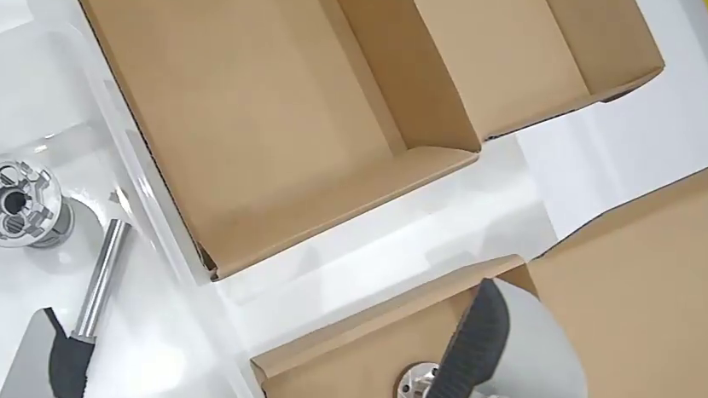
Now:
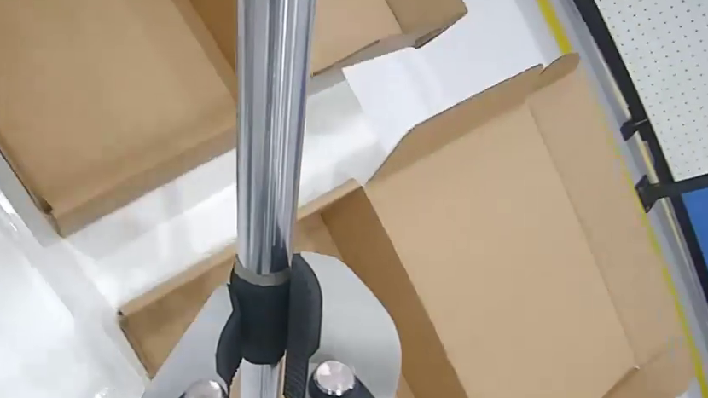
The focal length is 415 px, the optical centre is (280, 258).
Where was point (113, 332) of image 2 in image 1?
[250, 383]
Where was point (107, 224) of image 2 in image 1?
[256, 272]
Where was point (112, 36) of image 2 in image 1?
[281, 83]
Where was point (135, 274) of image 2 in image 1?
[275, 325]
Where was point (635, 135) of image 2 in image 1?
out of view
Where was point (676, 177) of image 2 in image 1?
out of view
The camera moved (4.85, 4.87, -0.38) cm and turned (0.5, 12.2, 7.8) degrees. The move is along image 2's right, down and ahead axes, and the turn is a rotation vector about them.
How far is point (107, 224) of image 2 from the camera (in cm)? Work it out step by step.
In image 1: (256, 272)
Lens distortion: small
With the camera's turn undone = (256, 272) rotated by (-0.5, -12.2, -7.8) degrees = (168, 286)
Shift in y = 286 - 224 = 62 px
Pixels from centre = 286 - 258 = 28 px
Depth = (focal length × move down - pixels from centre × move ahead) / shift = (415 × 4.87 - 28 × (-0.38)) / 62 = (2021.05 - (-10.64)) / 62 = 2031.69 / 62 = 32.8 cm
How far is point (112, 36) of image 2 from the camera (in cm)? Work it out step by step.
In image 1: (281, 83)
Lens distortion: too large to triangulate
Depth by eye ≈ 33.6 cm
